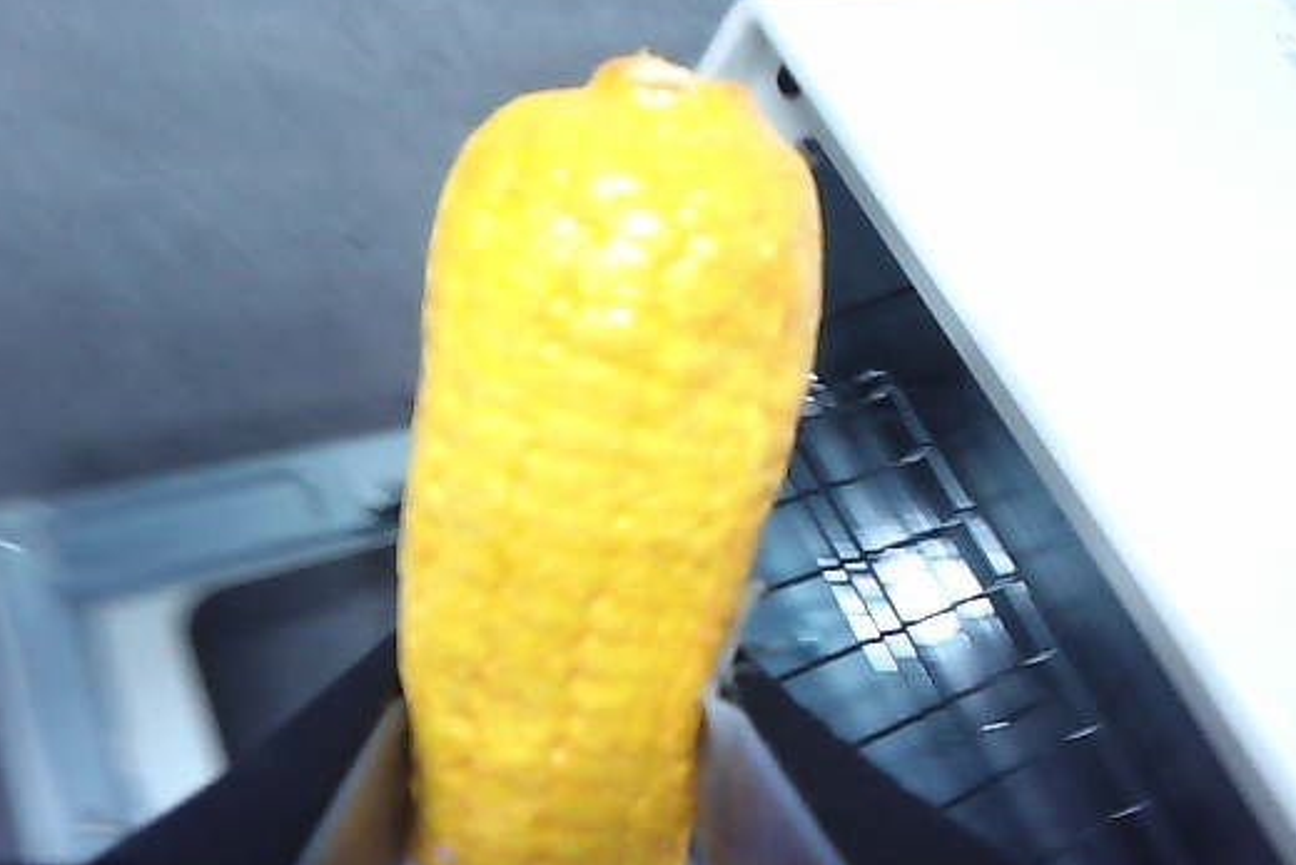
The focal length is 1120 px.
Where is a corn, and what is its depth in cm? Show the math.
Location: (601, 574)
Edges: (400, 538), (747, 574)
Apparent size = √((747 − 400)² + (574 − 538)²) = 349 px
True size ≈ 3.4 cm
Depth = focal length × true size / apparent size = 1120 × 3.4 / 349 = 10.9 cm
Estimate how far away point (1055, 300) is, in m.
0.24
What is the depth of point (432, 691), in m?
0.11
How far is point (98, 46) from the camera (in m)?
0.43
